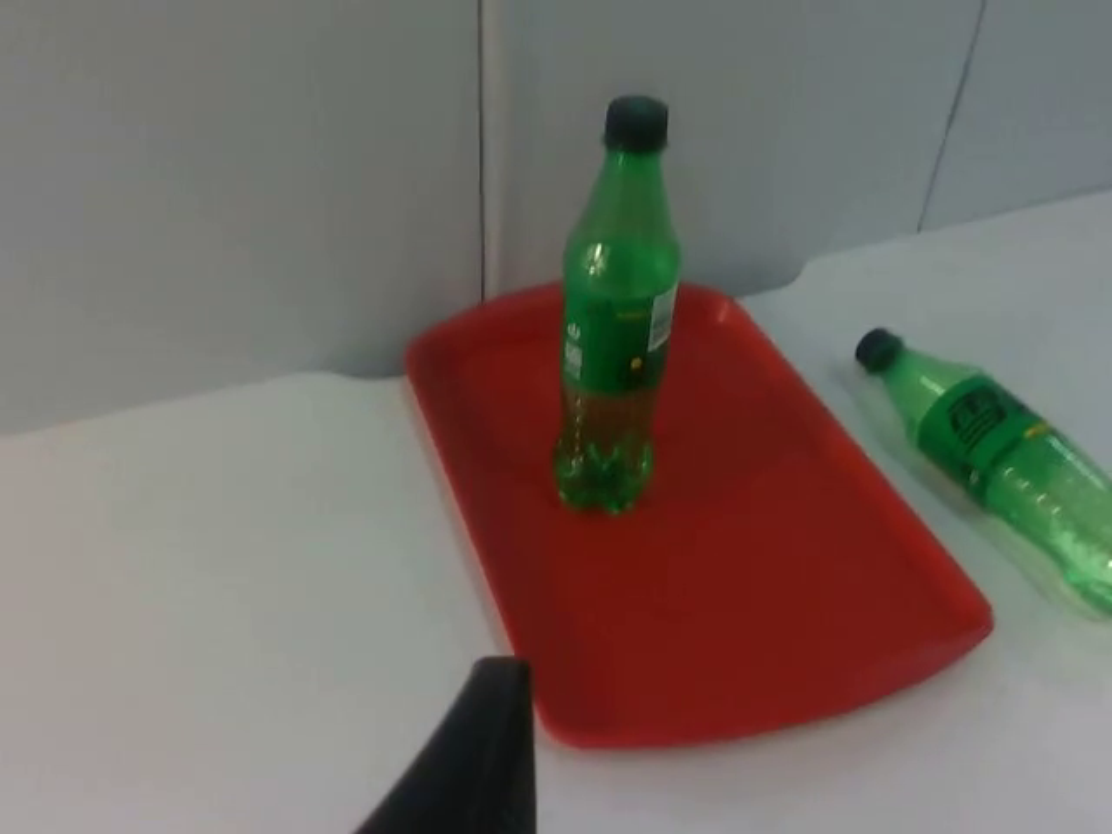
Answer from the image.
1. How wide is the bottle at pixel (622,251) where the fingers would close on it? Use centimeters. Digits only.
5.5
